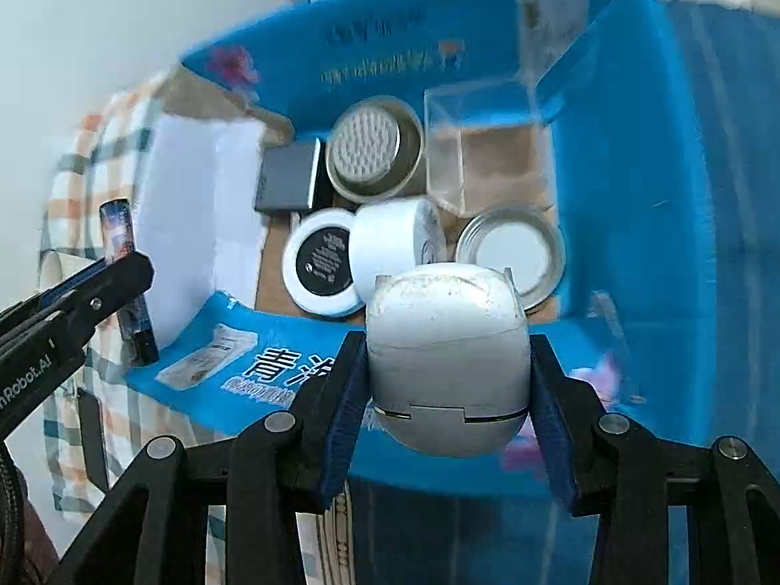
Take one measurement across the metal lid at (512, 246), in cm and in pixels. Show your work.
True span ≈ 6.6 cm
Edges: (473, 219), (559, 279)
Span in the image = √((559 - 473)² + (279 - 219)²) = 105 px
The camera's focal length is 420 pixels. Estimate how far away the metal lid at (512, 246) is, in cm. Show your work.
Distance from the camera = focal length · true span / span in the image = 420 · 6.6 / 105 = 26.4 cm
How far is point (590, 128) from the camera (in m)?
0.24
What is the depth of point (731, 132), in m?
0.25
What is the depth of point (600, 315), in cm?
22.7
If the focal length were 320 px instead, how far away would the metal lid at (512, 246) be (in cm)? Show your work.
Distance from the camera = focal length · true span / span in the image = 320 · 6.6 / 105 = 20.1 cm
